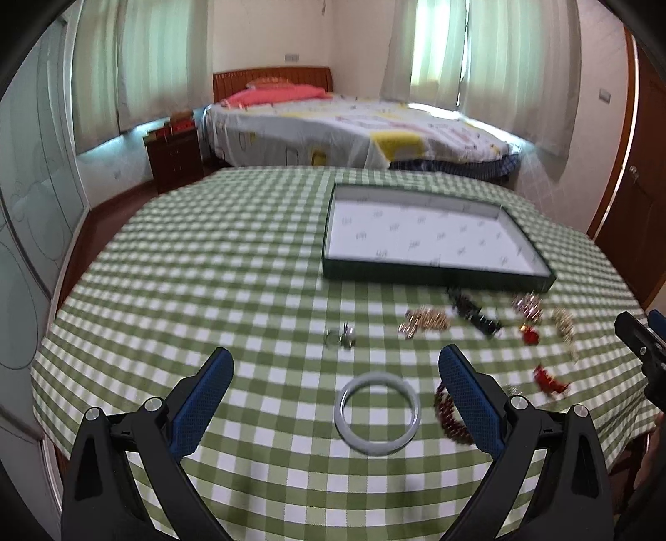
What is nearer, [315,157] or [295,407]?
[295,407]

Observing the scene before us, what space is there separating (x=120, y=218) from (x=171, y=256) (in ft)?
6.16

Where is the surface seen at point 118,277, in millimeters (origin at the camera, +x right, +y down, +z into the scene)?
(-330, -1, 283)

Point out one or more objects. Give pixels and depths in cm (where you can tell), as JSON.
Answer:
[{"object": "pale grey bangle", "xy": [378, 412]}, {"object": "worktop", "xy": [208, 258], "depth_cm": 31.7}, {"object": "dark red beaded bracelet", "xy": [448, 418]}]

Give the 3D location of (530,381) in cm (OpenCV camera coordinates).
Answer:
(20.3, 10.7, 19.2)

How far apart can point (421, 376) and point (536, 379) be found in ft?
0.45

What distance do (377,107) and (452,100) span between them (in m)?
0.66

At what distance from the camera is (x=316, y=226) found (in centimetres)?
37.7

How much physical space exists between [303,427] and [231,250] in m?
0.25

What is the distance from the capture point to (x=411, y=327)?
24.7 centimetres

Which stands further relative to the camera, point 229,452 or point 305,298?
point 305,298

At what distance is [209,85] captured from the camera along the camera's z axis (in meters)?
1.56

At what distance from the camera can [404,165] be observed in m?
0.72

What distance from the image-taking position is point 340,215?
0.40 meters

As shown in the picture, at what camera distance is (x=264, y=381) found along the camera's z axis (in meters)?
0.20

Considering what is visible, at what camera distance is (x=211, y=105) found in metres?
1.71

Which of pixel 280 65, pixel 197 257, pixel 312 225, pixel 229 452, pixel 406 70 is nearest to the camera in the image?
pixel 229 452

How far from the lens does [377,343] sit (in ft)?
0.77
